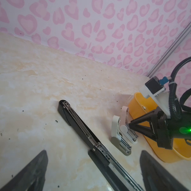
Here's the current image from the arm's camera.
How much farther forward along the approach axis is the long black stapler at [76, 122] than the fingertips? Answer in a sentence.
That'd be 14.7 cm.

Operator check: the long black stapler at [76, 122] left or right of TCP? Tell me briefly.
Left, no doubt.

